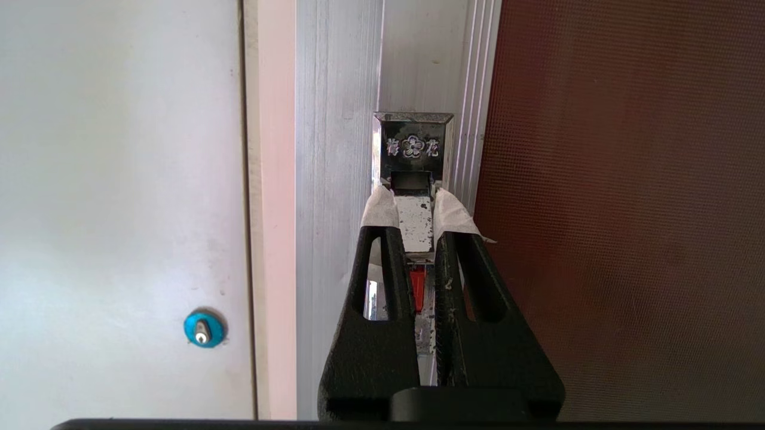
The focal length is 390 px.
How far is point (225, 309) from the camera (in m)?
0.301
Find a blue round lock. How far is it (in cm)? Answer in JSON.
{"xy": [203, 324], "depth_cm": 30.1}
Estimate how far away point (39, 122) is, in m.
0.263
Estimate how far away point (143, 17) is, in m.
0.241
